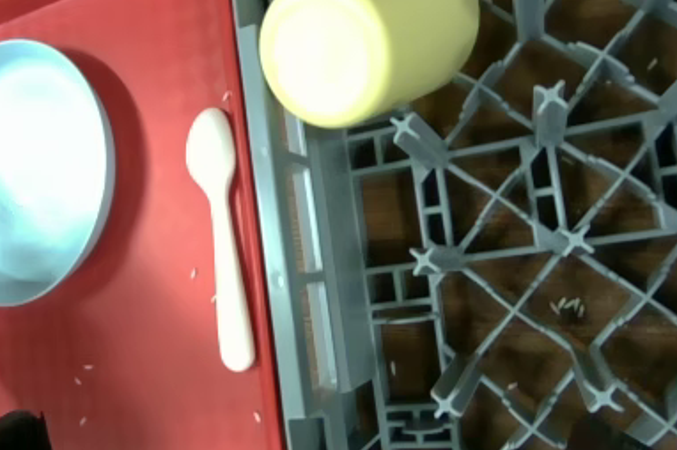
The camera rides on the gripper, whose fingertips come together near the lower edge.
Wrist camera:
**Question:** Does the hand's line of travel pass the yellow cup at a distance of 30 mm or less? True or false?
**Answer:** false

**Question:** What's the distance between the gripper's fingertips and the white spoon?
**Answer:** about 254 mm

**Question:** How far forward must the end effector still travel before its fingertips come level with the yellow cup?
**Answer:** about 141 mm

